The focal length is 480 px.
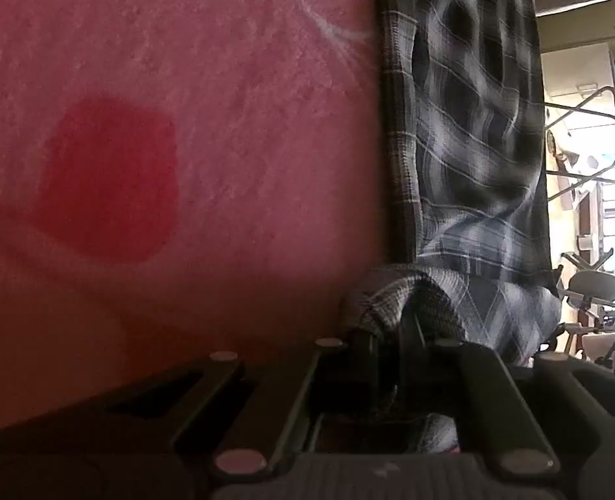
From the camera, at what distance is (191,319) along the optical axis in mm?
144

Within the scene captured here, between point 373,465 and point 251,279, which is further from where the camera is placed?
point 251,279

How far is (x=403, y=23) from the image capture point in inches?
8.75

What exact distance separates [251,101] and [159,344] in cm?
8.7

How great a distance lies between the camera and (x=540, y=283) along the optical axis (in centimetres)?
37.4

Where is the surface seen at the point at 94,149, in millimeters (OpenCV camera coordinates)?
(-59, -25, 121)

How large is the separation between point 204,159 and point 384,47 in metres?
0.124

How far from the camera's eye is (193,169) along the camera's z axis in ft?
0.478

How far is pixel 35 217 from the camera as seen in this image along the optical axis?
0.356ft

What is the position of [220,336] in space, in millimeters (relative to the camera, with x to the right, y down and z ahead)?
(-28, 28, 152)

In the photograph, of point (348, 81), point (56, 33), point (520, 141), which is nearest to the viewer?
point (56, 33)

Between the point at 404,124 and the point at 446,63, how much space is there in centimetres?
7.3

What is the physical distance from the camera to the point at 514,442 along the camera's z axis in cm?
6.3

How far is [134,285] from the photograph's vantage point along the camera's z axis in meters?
0.130

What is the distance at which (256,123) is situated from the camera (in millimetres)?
165

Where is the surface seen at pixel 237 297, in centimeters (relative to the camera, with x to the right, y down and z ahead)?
(-2.3, 1.6, 15.8)

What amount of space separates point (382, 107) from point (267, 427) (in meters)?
0.182

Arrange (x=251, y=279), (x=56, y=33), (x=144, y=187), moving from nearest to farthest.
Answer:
(x=56, y=33) < (x=144, y=187) < (x=251, y=279)

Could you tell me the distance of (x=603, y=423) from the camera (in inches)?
2.43

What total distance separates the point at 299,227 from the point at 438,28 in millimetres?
161

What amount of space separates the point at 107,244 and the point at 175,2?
78mm

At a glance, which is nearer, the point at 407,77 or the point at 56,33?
the point at 56,33

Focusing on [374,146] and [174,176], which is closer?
[174,176]
